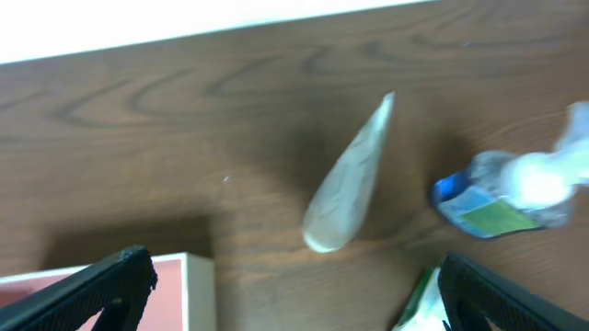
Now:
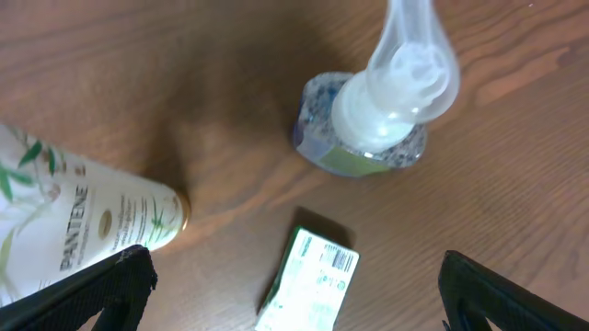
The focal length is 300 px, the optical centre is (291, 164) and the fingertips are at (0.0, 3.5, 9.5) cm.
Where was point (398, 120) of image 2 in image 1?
[568, 184]
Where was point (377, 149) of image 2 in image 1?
[539, 206]
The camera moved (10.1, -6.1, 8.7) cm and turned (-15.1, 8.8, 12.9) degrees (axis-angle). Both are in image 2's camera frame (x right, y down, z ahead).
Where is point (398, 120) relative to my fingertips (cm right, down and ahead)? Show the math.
Same point in image 1: (568, 184)
Lens distortion: small
Without the rotation = (568, 184) rotated by (15.1, -8.8, -12.9) degrees = (491, 54)
Shift in x = 491 − 398 = 93 px
Pixels from centre = 491 − 291 = 200 px
Depth = (focal length × move right − pixels from centre × move ahead) ÷ shift = (300 × 10.1 − 200 × 8.7) ÷ 93 = (3030 − 1740) ÷ 93 = 1290 ÷ 93 = 13.9 cm
Right of the camera = (x − centre x) × depth ÷ focal length = (398 − 291) × 13.9 ÷ 300 = 5.0 cm
Down from the camera = (y − centre y) × depth ÷ focal length = (120 − 164) × 13.9 ÷ 300 = -2.0 cm
Offset = (right, down, depth) − fingertips = (5.0, -2.0, 13.9) − (0.0, 3.5, 9.5) = (5.0, -5.5, 4.4) cm
Between the fingers? no
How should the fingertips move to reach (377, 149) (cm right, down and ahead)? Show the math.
Same point in image 1: (539, 206)
Lens distortion: small
Without the rotation = (539, 206) rotated by (15.1, -8.8, -12.9) degrees = (468, 80)
Shift in x = 468 − 377 = 91 px
Pixels from centre = 468 − 291 = 177 px
Depth = (focal length × move right − pixels from centre × move ahead) ÷ shift = (300 × 10.1 − 177 × 8.7) ÷ 91 = (3030 − 1539.9) ÷ 91 = 1490.1 ÷ 91 = 16.4 cm
Right of the camera = (x − centre x) × depth ÷ focal length = (377 − 291) × 16.4 ÷ 300 = 4.7 cm
Down from the camera = (y − centre y) × depth ÷ focal length = (149 − 164) × 16.4 ÷ 300 = -0.8 cm
Offset = (right, down, depth) − fingertips = (4.7, -0.8, 16.4) − (0.0, 3.5, 9.5) = (4.7, -4.3, 6.9) cm
Between the fingers? no
